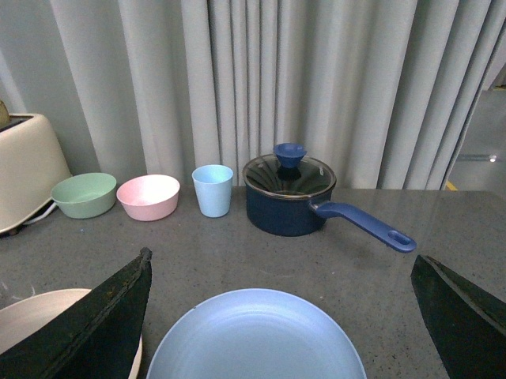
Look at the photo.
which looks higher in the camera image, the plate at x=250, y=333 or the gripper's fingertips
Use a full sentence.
In the camera image, the gripper's fingertips appear higher than the plate at x=250, y=333.

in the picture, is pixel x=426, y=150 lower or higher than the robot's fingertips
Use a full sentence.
In the picture, pixel x=426, y=150 appears higher than the robot's fingertips.

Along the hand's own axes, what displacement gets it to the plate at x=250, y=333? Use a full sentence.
In gripper coordinates, the offset from the fingertips to the plate at x=250, y=333 is 1.2 centimetres to the left, 27.5 centimetres down and 17.3 centimetres forward.

